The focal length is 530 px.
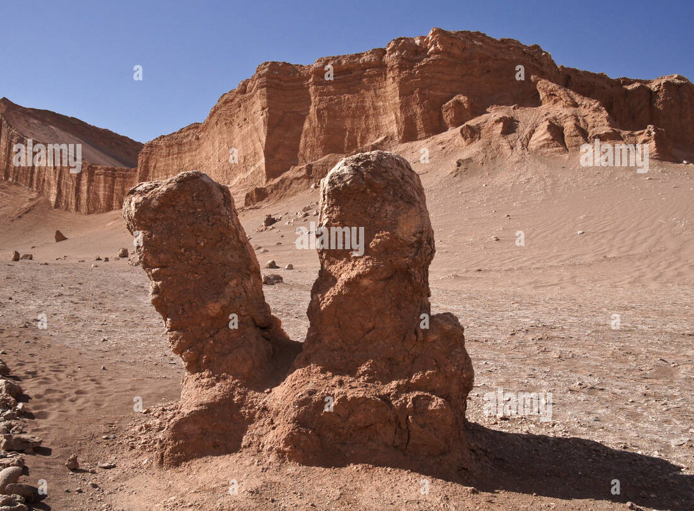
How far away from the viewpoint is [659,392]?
17.5 ft

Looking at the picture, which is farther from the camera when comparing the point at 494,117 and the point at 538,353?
the point at 494,117

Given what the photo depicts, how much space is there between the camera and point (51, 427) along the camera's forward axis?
4520mm

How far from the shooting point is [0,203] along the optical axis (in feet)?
143

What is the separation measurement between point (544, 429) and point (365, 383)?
1.84 metres

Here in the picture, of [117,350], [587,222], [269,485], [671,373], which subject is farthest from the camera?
[587,222]

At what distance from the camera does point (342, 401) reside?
355 centimetres

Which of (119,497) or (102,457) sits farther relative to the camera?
(102,457)

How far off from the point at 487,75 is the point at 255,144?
14.2 m

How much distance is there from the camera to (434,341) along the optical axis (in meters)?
3.73

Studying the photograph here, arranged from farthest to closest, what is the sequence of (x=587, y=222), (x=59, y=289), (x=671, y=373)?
(x=587, y=222) → (x=59, y=289) → (x=671, y=373)

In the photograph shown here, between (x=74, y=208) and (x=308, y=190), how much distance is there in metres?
23.7

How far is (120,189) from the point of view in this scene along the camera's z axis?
41093mm

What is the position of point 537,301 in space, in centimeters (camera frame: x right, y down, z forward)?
(359, 86, 1018)

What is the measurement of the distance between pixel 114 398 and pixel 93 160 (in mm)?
47278

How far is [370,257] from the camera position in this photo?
378 cm

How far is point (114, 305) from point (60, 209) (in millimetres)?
37292

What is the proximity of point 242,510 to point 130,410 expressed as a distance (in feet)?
8.61

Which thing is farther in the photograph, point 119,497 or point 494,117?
point 494,117

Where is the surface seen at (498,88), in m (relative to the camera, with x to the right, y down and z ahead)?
(8.00, -8.78, 28.74)

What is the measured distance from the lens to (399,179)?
12.8ft

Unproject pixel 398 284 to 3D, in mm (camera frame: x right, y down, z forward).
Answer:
(370, 208, 3840)

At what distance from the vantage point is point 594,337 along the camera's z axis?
7.47 metres
